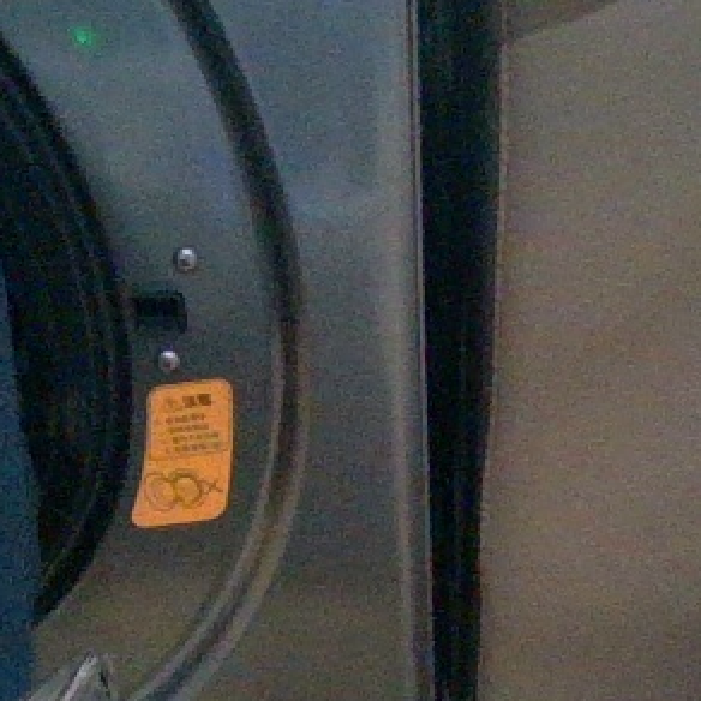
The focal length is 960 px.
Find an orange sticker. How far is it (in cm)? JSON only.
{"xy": [188, 471], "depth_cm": 35.9}
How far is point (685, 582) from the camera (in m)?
0.408
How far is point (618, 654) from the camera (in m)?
0.433
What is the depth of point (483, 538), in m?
0.405
